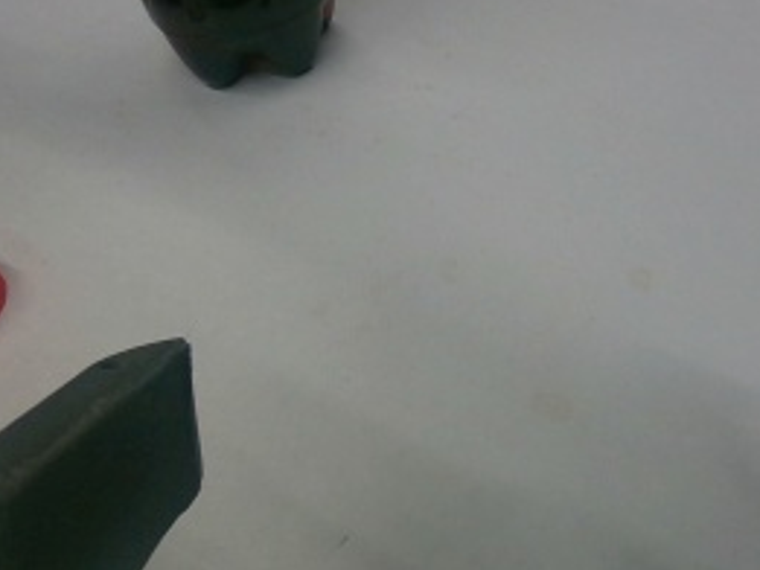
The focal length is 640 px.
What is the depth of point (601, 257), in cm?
16.3
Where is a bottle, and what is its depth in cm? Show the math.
Location: (243, 21)
Edges: (161, 30), (324, 30)
Size in the image = 324 - 161 = 163 px
Actual size: about 5.0 cm
Distance = focal length * actual size / size in the image = 640 * 5.0 / 163 = 19.6 cm
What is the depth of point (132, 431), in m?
0.071
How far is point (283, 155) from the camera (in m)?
0.193
